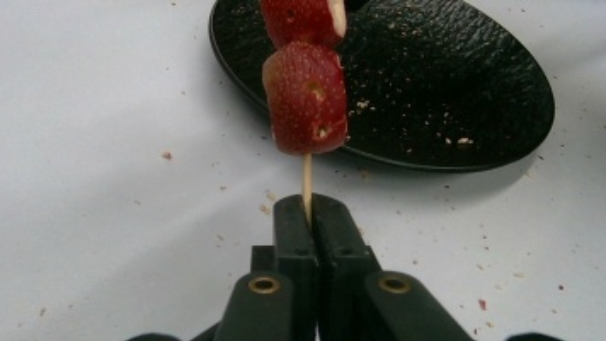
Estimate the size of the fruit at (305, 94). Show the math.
Actual span ≈ 2.9 cm
Edges: (296, 41), (316, 151)
Span in pixels = √((316 − 296)² + (151 − 41)²) = 112 px
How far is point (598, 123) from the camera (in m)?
0.246
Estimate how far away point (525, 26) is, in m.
0.319
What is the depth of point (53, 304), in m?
0.129
